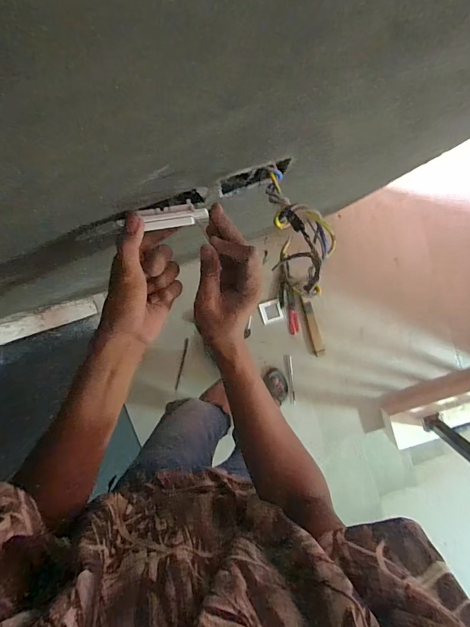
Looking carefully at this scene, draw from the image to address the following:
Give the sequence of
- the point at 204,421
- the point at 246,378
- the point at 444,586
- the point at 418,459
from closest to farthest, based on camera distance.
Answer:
the point at 444,586 → the point at 246,378 → the point at 204,421 → the point at 418,459

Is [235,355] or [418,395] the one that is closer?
[235,355]

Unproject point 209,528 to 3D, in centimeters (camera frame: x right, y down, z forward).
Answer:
(-2.9, 24.8, 42.1)

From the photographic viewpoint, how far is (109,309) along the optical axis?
36.0 cm

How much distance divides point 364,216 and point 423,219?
0.212 m

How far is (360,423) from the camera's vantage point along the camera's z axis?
58.28 inches

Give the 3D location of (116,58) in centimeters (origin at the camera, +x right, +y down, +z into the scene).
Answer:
(-16.0, -34.6, 49.2)

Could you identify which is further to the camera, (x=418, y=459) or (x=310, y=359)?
(x=418, y=459)

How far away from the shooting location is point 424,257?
1401mm

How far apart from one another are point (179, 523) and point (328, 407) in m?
1.125

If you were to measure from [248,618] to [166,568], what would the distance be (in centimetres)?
9.3

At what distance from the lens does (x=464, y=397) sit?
1360 mm

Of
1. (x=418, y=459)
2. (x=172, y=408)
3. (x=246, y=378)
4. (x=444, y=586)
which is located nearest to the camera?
(x=444, y=586)

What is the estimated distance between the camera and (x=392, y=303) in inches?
57.63

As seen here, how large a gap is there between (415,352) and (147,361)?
1064 mm

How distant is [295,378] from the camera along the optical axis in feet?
4.777

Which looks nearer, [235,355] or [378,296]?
[235,355]

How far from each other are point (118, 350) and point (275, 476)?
0.241 metres

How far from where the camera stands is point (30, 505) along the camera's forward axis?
33.0cm

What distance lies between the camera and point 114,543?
1.217ft

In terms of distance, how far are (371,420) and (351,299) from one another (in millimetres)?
502

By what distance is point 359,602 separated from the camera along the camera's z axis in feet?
0.878

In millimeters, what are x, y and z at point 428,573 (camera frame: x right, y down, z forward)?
(173, 232, 326)
